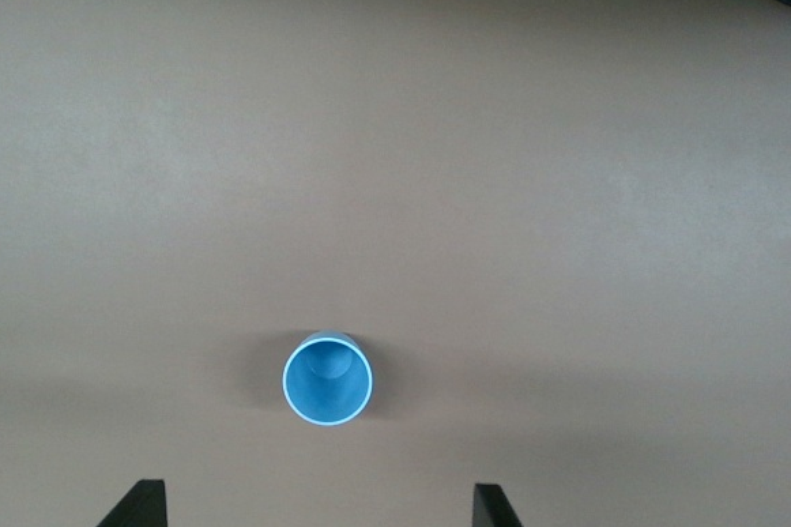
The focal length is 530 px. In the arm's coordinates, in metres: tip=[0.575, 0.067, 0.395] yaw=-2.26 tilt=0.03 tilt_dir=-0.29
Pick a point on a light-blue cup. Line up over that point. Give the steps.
Light-blue cup: at (326, 375)
Where the gripper would land: (349, 326)
Gap right in the image ≈ -0.026 m
Gap up in the image ≈ -0.052 m
Image right, in the arm's axes = (cos(yaw), sin(yaw)) = (cos(-2.26), sin(-2.26)) = (-0.636, -0.772)
Image up, in the arm's axes = (-sin(yaw), cos(yaw)) = (0.772, -0.636)
Move = gap right × image right + gap up × image up = -0.026 × (-0.636, -0.772) + (-0.052) × (0.772, -0.636) = (-0.024, 0.053) m
New position = tip + move = (0.575, 0.067) + (-0.024, 0.053) = (0.551, 0.120) m
Length of the move = √((-0.024)² + 0.053²) = 0.058 m
Lined up already (within 0.02 m)? 0.058 ≥ 0.02, so no
